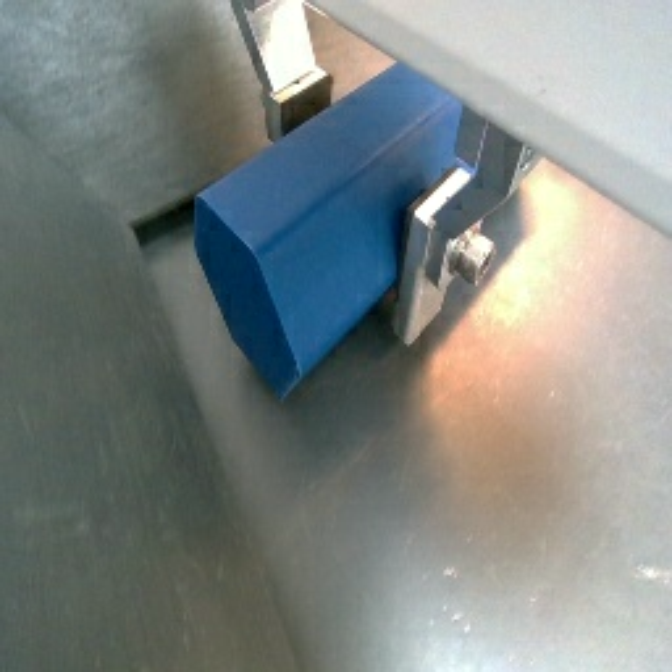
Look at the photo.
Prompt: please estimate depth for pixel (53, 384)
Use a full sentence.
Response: The distance from the camera to pixel (53, 384) is 0.090m.

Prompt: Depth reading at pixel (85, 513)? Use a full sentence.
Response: From the viewpoint of this photo, pixel (85, 513) is 0.078m away.

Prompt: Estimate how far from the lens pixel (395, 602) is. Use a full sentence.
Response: The range from the camera to pixel (395, 602) is 0.104m.

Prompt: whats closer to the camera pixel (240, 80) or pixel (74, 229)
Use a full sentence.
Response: Of pixel (240, 80) and pixel (74, 229), the camera is closer to pixel (74, 229).

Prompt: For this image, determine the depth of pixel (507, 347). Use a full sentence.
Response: In this image, the depth of pixel (507, 347) is roughly 0.144m.

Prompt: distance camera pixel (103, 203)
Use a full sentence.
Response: From where the picture was taken, pixel (103, 203) is about 0.160m away.

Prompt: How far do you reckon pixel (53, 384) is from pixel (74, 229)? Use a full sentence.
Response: The vector from pixel (53, 384) to pixel (74, 229) has a length of 0.060m.

